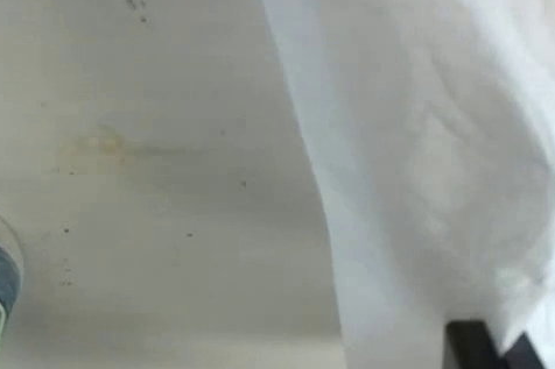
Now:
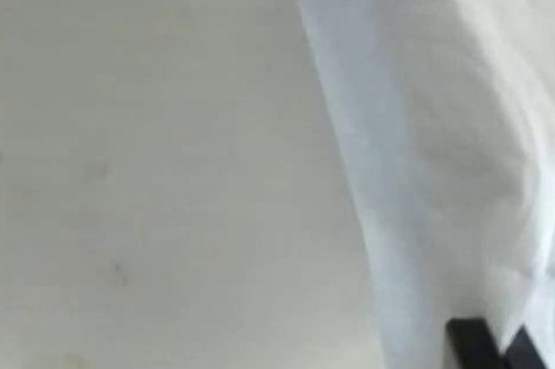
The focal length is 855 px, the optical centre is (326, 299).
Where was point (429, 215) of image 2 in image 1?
moved
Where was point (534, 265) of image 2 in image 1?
moved
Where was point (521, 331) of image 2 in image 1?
moved
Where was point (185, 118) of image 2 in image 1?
out of view
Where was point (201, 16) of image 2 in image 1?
out of view
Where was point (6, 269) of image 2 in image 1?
[0, 29]
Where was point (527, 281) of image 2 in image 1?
moved
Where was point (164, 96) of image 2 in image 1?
out of view
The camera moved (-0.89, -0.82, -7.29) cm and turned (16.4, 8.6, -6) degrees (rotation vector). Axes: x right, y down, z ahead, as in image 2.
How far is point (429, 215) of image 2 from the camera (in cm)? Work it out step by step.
In image 1: it moved, so can't triangulate
Depth by eye ≈ 16.1 cm
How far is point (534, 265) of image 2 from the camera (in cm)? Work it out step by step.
In image 1: it moved, so can't triangulate
Depth by eye ≈ 16.0 cm
